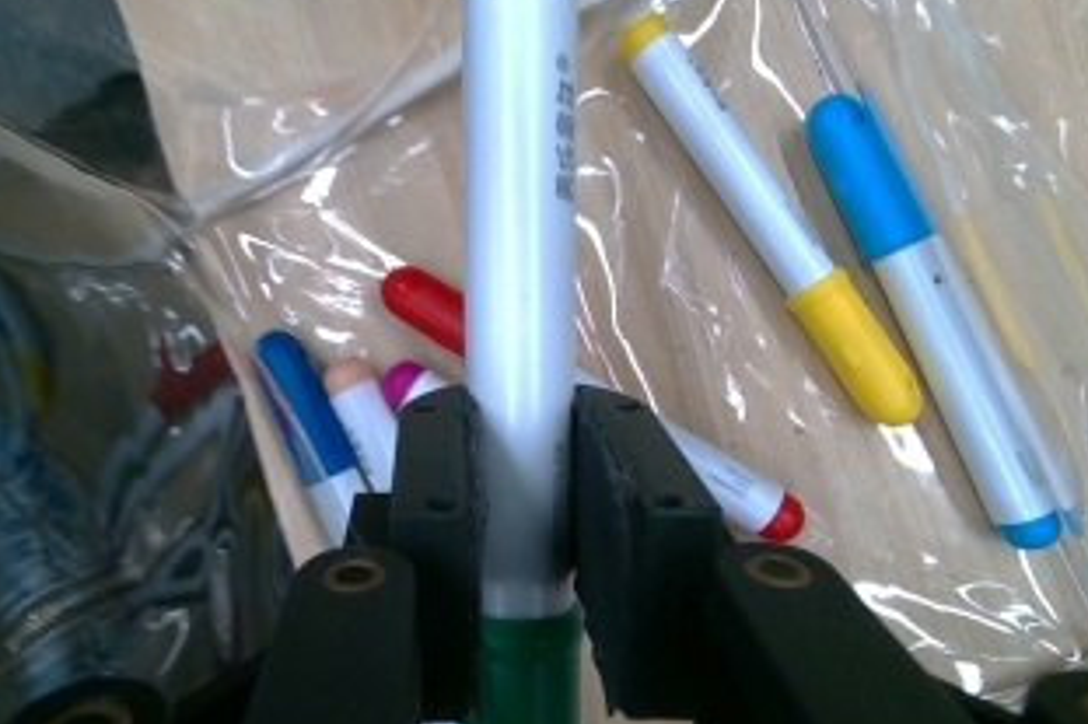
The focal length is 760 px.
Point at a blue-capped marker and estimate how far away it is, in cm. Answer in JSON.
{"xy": [900, 246], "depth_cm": 20.3}
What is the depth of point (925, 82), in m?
0.22
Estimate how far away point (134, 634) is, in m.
0.27
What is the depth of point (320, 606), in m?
0.07
